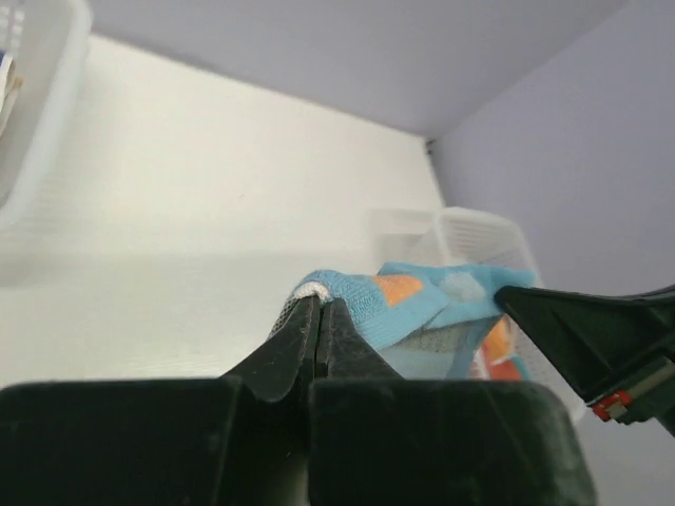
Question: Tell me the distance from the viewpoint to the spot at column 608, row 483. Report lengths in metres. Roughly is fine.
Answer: 0.67m.

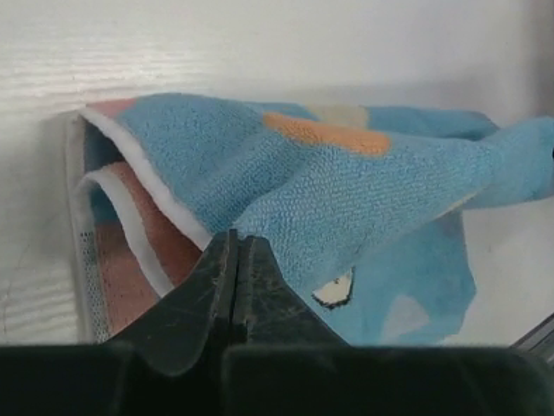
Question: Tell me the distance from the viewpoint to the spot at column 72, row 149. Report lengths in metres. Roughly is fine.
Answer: 0.20m.

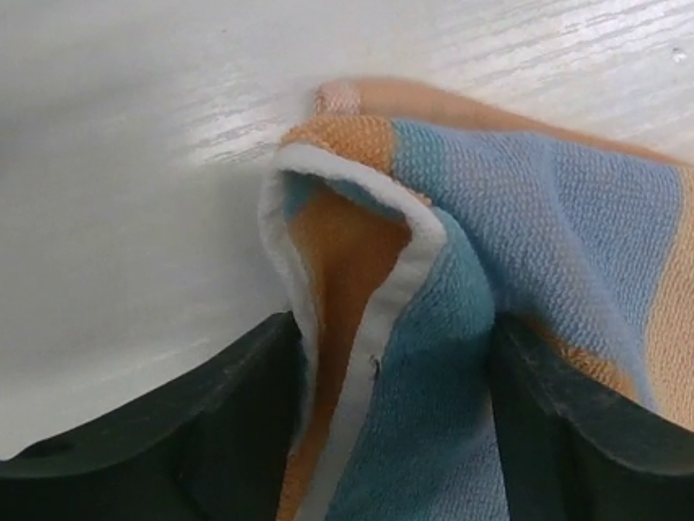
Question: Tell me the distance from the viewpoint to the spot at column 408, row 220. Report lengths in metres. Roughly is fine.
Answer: 0.12m.

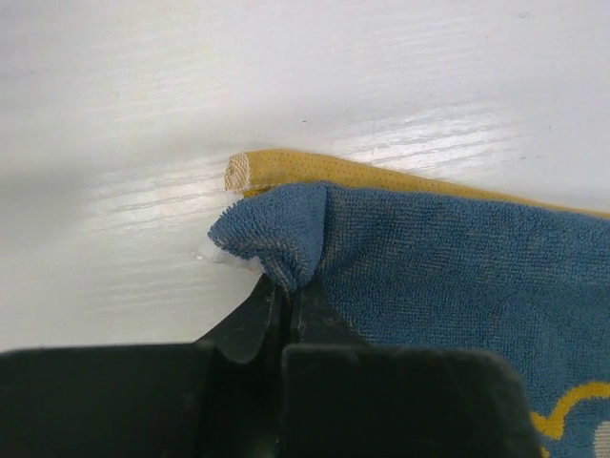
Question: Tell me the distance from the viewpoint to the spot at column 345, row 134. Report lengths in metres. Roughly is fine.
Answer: 0.15m.

